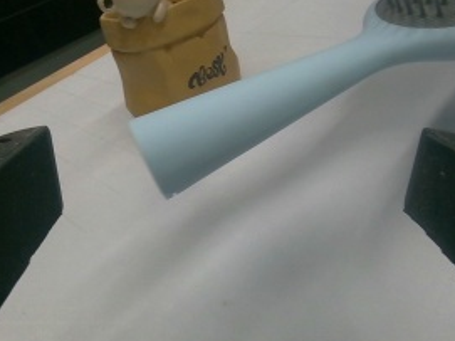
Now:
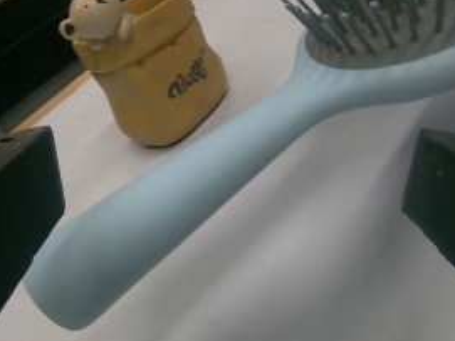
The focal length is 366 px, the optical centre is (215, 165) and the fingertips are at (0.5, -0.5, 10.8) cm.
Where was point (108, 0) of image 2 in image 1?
out of view
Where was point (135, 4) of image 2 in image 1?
out of view
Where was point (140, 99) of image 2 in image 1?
[160, 84]
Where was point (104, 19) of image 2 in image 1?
out of view
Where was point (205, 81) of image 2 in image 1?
[223, 77]
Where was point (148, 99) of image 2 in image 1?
[169, 85]
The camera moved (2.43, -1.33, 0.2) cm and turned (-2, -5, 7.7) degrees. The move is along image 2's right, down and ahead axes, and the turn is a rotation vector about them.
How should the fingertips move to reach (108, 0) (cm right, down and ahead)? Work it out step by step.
Same point in image 1: out of view, so can't triangulate
Estimated depth: about 18.2 cm
Right of the camera = (x - centre x) * depth / focal length = (108 - 215) * 18.2 / 366 = -5.3 cm
Down from the camera = (y - centre y) * depth / focal length = (0 - 165) * 18.2 / 366 = -8.2 cm
From the fingertips = (right, down, depth) - fingertips = (-5.3, -8.2, 18.2) - (0.5, -0.5, 10.8) = (-5.8, -7.7, 7.4) cm
Is that point where the fingertips would close? no
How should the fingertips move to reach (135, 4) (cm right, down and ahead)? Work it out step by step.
Same point in image 1: out of view, so can't triangulate
Estimated depth: about 24.9 cm
Right of the camera = (x - centre x) * depth / focal length = (135 - 215) * 24.9 / 366 = -5.4 cm
Down from the camera = (y - centre y) * depth / focal length = (4 - 165) * 24.9 / 366 = -11.0 cm
From the fingertips = (right, down, depth) - fingertips = (-5.4, -11.0, 24.9) - (0.5, -0.5, 10.8) = (-5.9, -10.5, 14.1) cm
Is that point where the fingertips would close? no
